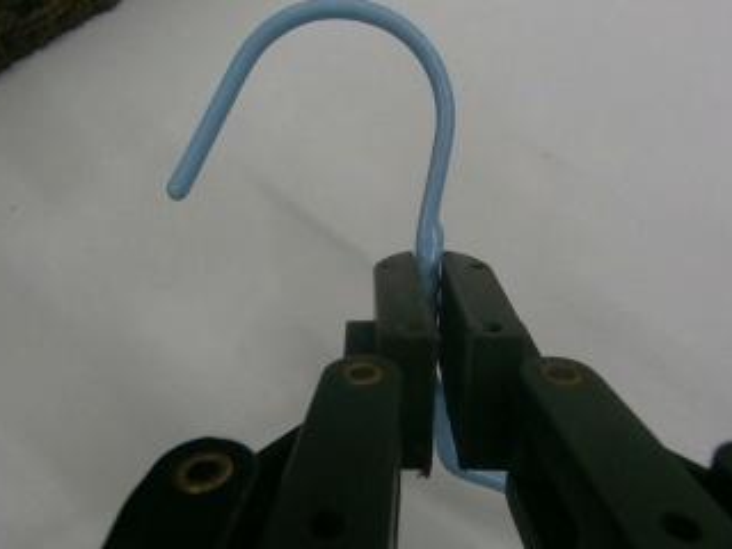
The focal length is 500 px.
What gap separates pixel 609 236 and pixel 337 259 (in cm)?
9.9

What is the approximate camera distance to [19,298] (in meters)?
0.181

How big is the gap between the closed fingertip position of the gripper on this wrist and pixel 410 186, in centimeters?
8.6

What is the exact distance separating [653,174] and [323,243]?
0.127 metres

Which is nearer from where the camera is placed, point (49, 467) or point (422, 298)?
point (422, 298)

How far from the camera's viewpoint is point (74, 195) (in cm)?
19.4

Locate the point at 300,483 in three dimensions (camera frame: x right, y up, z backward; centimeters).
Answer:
(-0.7, -2.2, -5.2)

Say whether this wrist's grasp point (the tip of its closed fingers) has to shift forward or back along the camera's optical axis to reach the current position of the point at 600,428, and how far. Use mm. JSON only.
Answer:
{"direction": "back", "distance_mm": 53}

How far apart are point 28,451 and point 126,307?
0.176 ft

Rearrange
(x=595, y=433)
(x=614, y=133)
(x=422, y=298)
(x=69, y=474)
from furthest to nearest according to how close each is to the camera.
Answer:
1. (x=614, y=133)
2. (x=69, y=474)
3. (x=422, y=298)
4. (x=595, y=433)

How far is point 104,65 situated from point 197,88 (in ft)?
0.145

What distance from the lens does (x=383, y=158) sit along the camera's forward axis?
7.60 inches

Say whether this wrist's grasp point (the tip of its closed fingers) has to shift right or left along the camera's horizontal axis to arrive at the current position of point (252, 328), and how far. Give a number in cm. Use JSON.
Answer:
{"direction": "left", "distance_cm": 5.1}

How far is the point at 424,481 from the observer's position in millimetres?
153

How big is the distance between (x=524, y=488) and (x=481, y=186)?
13.4 centimetres

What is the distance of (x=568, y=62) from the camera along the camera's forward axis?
205 mm

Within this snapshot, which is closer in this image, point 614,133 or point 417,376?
point 417,376

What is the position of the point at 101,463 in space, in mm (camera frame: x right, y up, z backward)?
(-84, -60, -160)

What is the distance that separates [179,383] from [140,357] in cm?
1.7

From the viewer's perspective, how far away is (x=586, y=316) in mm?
168

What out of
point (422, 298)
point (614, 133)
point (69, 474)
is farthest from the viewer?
point (614, 133)

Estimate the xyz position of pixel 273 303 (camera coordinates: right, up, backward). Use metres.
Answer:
(-0.032, -0.010, -0.175)

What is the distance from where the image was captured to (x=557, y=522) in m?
0.062

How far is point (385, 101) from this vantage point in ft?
0.663

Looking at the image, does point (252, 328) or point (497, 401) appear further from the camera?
point (252, 328)

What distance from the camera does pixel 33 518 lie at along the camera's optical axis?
156 mm

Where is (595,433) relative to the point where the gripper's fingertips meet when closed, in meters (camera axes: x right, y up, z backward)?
(0.015, -0.013, 0.054)
